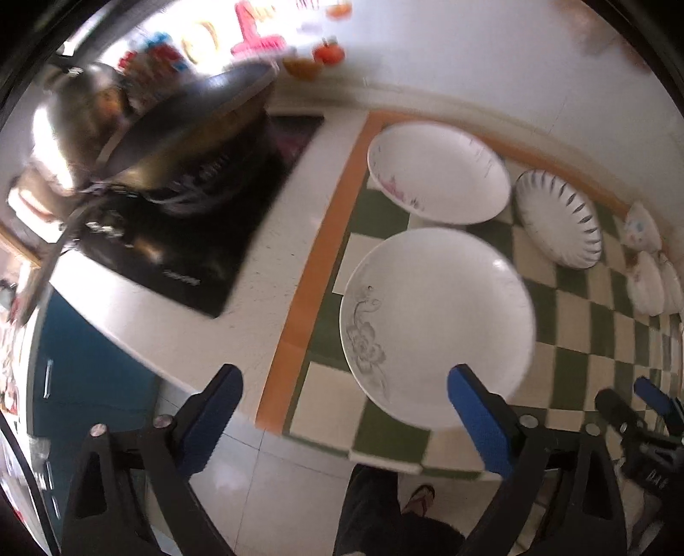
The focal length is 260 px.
Looking at this photo, what's the depth of the point at (277, 327), in cm? ~31.4 cm
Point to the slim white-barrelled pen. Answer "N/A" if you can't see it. N/A
How far does the point at (295, 454) sit from the grey flower at pixel (366, 345), in cm? Answer "N/A" if you can't see it. ~96.5 cm
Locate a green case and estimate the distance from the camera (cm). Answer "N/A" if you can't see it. N/A
what depth is the pink flower at pixel (393, 189) at
Report lengths in cm. Answer "N/A" if you can't see it. ~36.2 cm
In this picture, how far from the camera is the black cooktop at pixel (180, 239), in cm? Answer "N/A" if you can't see it. ~36.9 cm
